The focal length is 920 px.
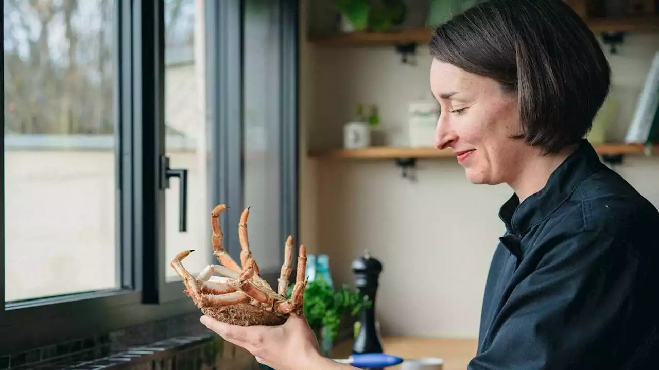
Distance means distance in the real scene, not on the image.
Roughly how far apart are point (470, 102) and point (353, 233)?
187cm

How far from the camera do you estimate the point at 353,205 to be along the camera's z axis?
10.5ft

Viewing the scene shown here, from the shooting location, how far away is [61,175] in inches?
73.7

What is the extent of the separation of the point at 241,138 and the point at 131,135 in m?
0.62

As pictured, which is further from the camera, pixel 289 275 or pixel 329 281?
pixel 329 281

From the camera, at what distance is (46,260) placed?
5.96 feet

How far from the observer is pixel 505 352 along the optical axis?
1.17 m

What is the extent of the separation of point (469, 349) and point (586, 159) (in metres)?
1.60

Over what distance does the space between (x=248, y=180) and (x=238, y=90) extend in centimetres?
30

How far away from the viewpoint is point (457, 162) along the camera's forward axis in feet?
10.1

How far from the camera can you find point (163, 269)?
2.08m

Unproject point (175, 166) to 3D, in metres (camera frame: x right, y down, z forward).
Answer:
(-0.39, -0.05, 2.35)

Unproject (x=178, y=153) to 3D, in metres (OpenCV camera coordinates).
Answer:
(-0.39, -0.08, 2.38)

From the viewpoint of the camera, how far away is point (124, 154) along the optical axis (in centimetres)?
203

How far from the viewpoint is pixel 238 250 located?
103 inches

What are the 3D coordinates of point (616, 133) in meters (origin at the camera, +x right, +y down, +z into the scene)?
(0.93, -0.17, 2.99)

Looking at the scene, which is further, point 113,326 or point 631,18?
point 631,18

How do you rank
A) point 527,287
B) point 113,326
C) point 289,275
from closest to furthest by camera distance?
point 527,287
point 289,275
point 113,326

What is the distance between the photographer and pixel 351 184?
3197 millimetres

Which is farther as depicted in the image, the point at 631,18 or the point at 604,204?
the point at 631,18

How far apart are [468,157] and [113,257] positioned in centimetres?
98

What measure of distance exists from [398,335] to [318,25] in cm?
110

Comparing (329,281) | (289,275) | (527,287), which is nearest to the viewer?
(527,287)
